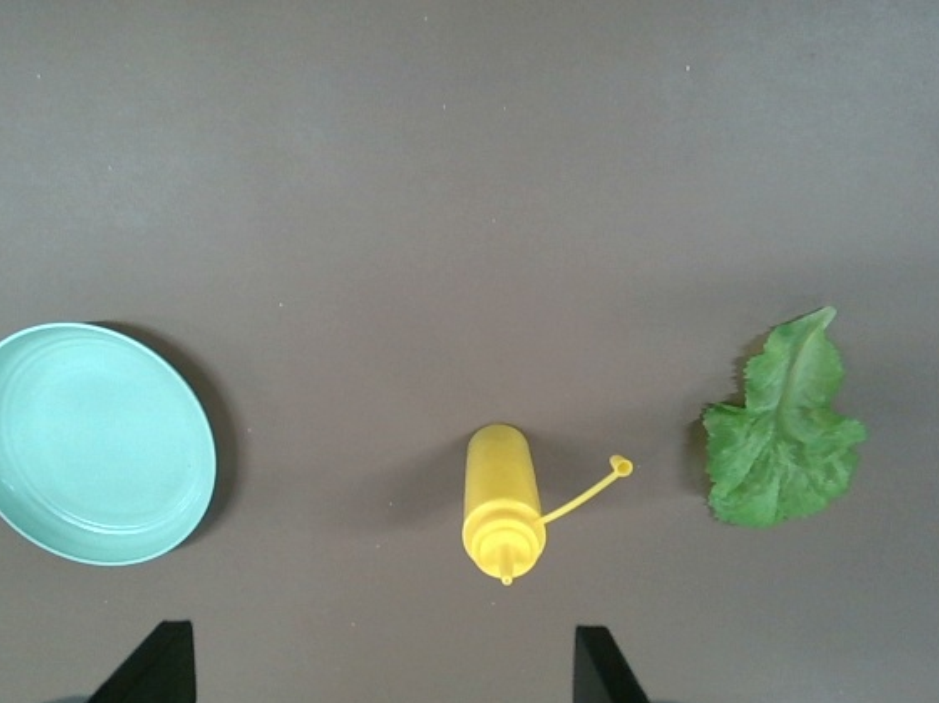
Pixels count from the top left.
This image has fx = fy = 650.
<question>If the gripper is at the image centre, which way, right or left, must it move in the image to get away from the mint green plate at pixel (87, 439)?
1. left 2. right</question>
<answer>2</answer>
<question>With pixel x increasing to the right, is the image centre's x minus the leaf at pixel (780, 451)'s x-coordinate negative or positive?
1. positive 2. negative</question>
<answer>2</answer>
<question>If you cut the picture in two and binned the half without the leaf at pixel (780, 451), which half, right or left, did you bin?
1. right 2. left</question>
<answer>2</answer>
